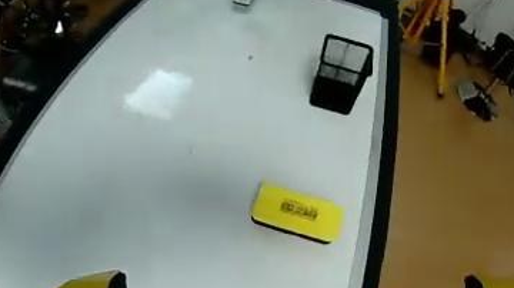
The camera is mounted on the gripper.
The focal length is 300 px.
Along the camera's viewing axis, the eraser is 366 millimeters out.
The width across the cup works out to 73 millimeters.
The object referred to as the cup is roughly 123 millimeters long.
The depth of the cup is 422 millimeters.
